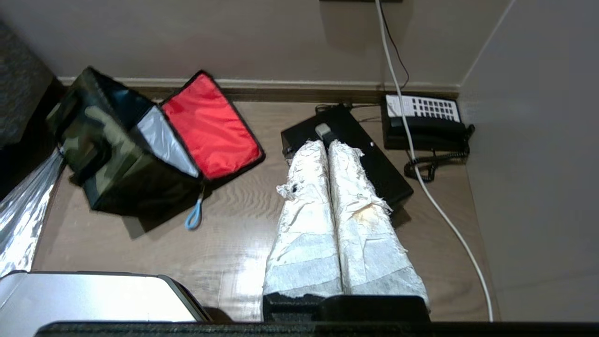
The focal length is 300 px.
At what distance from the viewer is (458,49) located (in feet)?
2.349

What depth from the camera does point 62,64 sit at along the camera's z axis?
838 millimetres

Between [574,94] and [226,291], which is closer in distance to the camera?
[574,94]

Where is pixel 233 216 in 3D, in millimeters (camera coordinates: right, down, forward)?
(-161, 114, 737)

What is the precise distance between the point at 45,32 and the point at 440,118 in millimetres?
1018

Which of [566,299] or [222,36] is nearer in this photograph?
[566,299]

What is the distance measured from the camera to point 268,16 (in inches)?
26.40

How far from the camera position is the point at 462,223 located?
2.297 ft

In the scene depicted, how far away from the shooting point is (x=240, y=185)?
776mm

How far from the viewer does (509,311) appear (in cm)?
58.3

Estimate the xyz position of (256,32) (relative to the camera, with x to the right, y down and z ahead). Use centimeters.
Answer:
(-10.2, -32.8, 70.8)

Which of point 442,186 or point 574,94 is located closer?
point 574,94

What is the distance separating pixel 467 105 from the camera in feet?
2.563

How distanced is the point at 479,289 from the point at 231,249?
553 mm

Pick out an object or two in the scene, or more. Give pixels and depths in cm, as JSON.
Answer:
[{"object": "bag", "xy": [113, 154], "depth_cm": 58.1}, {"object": "case", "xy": [388, 179], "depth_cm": 60.5}]

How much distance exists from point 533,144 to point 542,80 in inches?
4.49

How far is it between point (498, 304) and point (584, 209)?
286 mm

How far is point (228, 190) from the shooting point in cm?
77.0
